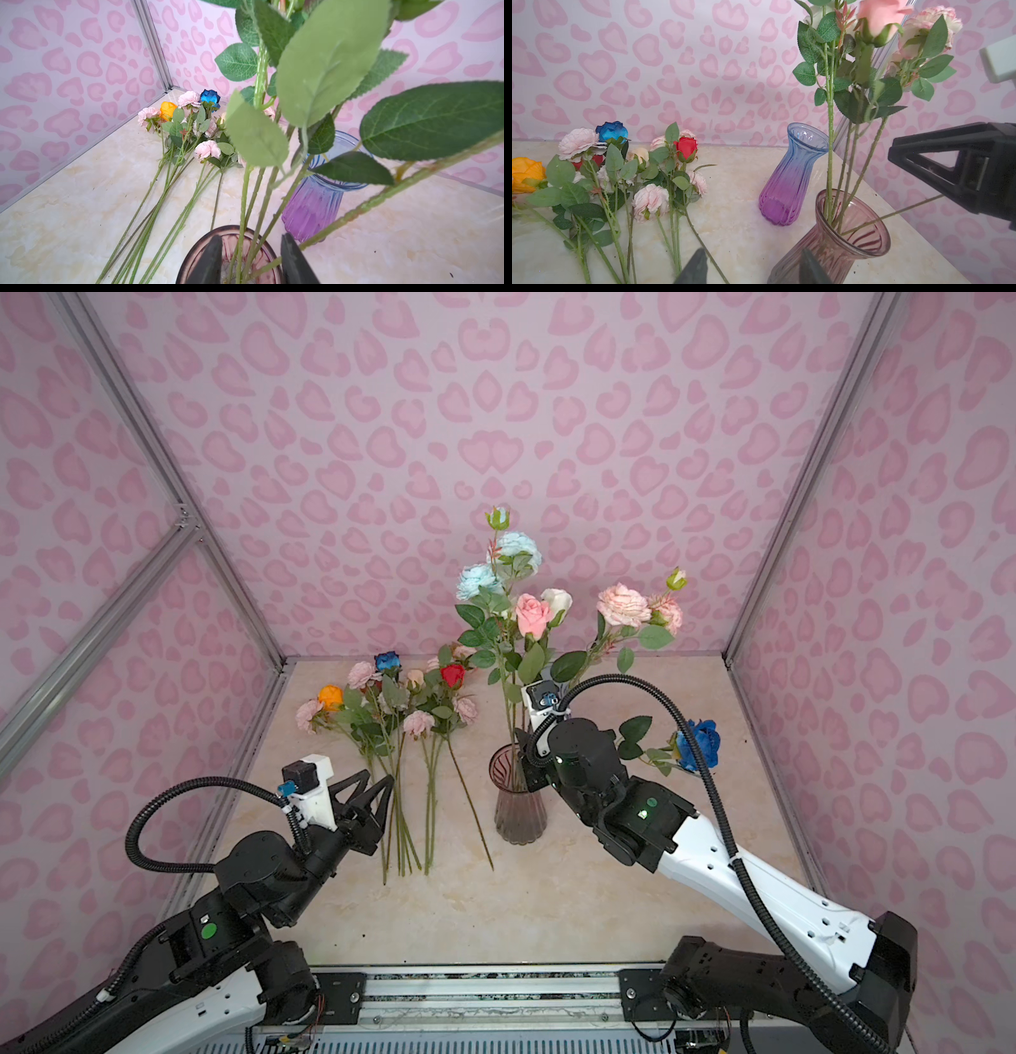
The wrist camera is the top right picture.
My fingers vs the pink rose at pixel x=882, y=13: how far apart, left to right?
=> Best guess: 15.8 centimetres right.
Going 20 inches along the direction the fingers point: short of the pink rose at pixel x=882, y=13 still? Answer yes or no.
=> No
